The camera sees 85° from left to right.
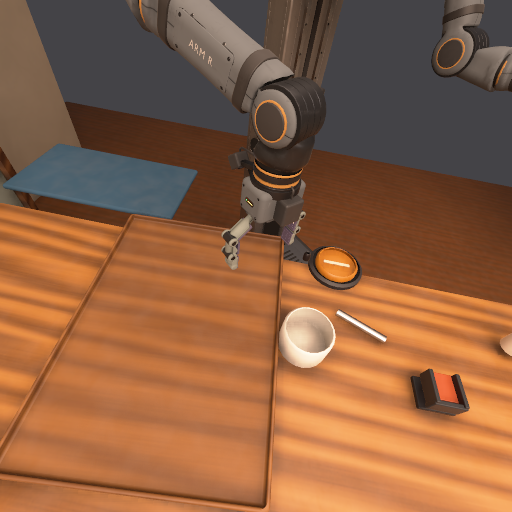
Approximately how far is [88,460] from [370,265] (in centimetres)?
161.9

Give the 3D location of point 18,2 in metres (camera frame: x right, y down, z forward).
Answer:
(-1.186, -1.266, 1.384)

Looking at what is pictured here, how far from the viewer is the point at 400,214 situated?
2.058 meters

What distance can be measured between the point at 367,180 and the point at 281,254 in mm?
2013

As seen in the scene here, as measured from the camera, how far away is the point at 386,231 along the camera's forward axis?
191.1 cm

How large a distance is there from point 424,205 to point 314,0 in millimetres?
1941

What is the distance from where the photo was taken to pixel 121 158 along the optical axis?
31.21 inches

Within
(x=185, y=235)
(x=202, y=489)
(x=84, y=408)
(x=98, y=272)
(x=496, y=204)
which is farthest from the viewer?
(x=496, y=204)

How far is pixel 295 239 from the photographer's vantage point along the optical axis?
1399 mm

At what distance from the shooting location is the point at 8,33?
4.483 feet

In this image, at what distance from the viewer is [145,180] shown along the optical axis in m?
0.740

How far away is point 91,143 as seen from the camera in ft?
7.214

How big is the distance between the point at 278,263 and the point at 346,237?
4.390 feet

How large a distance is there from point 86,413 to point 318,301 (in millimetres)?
437

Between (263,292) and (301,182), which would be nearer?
(301,182)

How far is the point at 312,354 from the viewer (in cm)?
44.6

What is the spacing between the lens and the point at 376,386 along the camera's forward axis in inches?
18.88

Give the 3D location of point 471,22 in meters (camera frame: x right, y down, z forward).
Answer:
(0.469, -0.509, 0.604)

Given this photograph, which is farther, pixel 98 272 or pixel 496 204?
pixel 496 204

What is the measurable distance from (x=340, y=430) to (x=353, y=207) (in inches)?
72.18

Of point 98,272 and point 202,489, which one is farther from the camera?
point 98,272

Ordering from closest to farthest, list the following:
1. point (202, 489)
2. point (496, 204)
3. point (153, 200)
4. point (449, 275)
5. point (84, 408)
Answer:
point (202, 489)
point (84, 408)
point (153, 200)
point (449, 275)
point (496, 204)

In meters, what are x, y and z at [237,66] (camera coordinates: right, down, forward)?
(-0.019, -0.200, 0.292)
